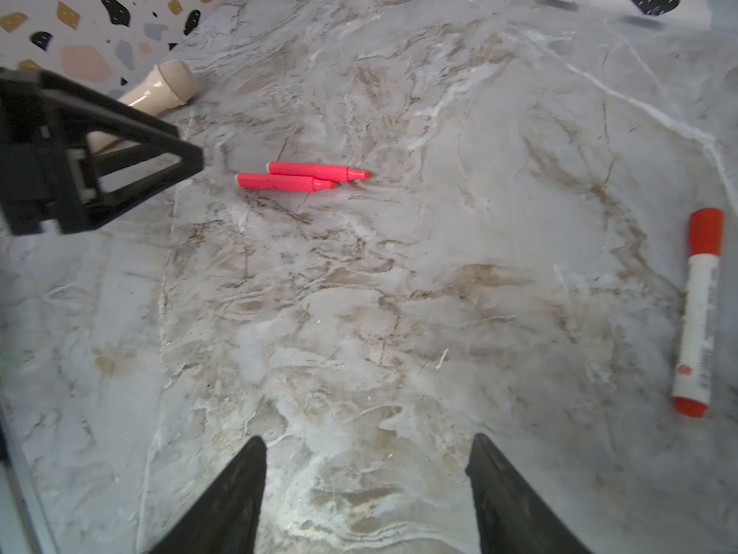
point [338, 303]/point [70, 27] farther from lens	Point [70, 27].
point [365, 43] to point [70, 27] dist	451 millimetres.
depth of point [113, 445]	275 millimetres.
depth order point [628, 122] vs point [314, 64] - farther	Point [314, 64].
distance camera to point [492, 218]	281 millimetres.
camera range to point [365, 43]	410 millimetres.
straight-line distance point [113, 445] to point [338, 303]	231 millimetres.
